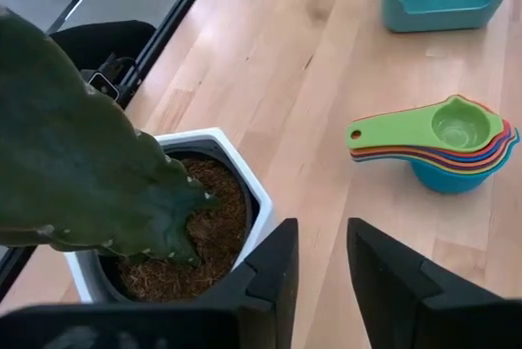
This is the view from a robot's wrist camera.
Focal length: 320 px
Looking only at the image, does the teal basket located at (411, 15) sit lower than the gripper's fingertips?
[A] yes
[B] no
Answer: [B]
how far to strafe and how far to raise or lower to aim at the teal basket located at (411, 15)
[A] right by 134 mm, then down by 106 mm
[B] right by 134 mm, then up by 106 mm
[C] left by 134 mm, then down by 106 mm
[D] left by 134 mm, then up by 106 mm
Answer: [B]
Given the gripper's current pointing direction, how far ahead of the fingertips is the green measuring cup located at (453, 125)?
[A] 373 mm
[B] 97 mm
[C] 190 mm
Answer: [C]
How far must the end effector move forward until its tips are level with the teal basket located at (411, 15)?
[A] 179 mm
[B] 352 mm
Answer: [B]
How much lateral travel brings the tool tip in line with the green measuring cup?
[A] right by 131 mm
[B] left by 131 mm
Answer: [A]
